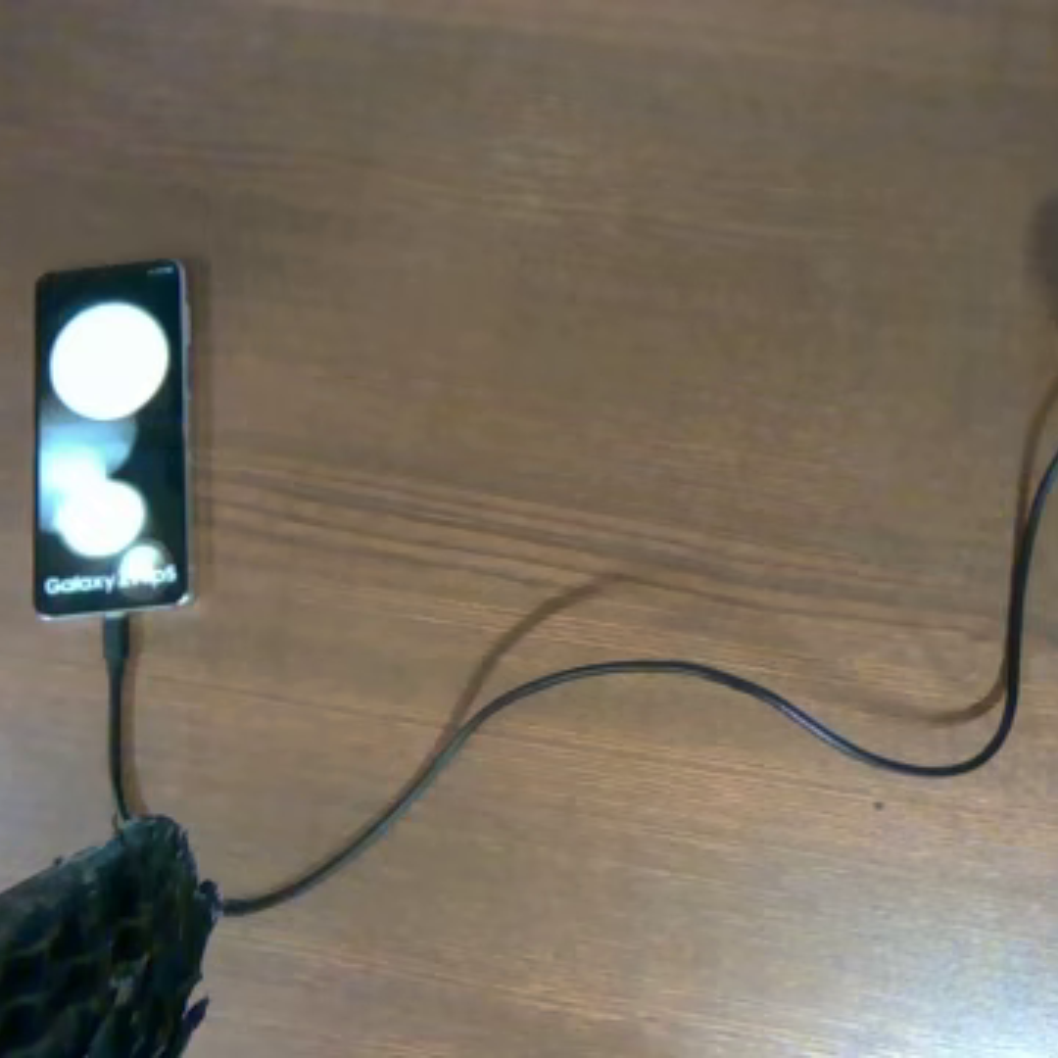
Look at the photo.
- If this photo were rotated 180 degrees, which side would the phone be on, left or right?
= right
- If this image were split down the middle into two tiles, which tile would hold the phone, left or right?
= left
